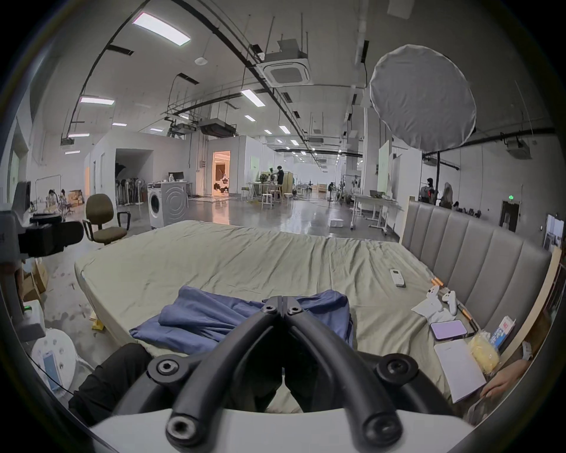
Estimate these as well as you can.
Compare point <208, 109> with point <158, 106>: which one is closer to the camera?
point <158, 106>
Is point <247, 102> in front of point <297, 124>, as seen from the camera? (Y/N)
Y
How far does point <158, 106> sit from point <368, 332>? Round it.
approx. 29 ft
Find the distance between point <204, 118> and the camera. Round it.
approx. 20 ft
point <209, 262> vs point <368, 332>, which is further away
point <209, 262>
Determine the distance from point <247, 102> to point <297, 124>. Round it.
approx. 8 ft
How distant is point <209, 262> from point <208, 109>? Round it.
approx. 27 ft
